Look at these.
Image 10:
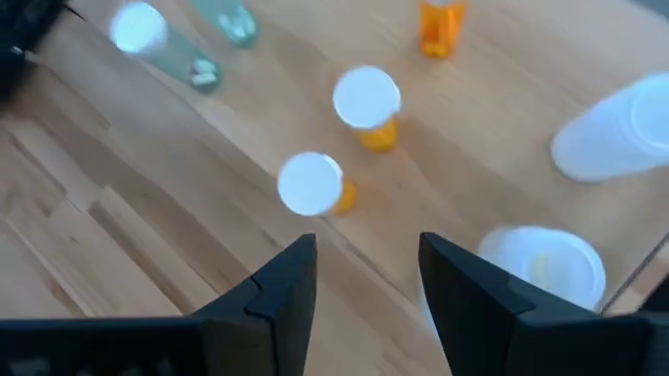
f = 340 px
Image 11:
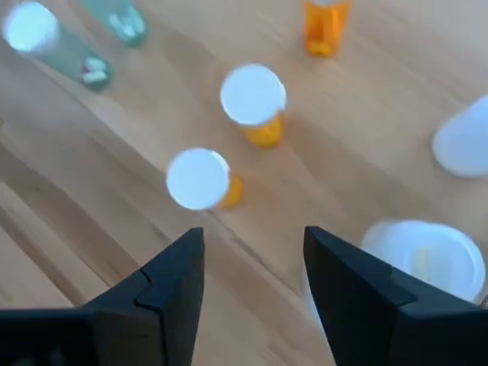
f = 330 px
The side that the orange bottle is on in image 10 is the right.
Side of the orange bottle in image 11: right.
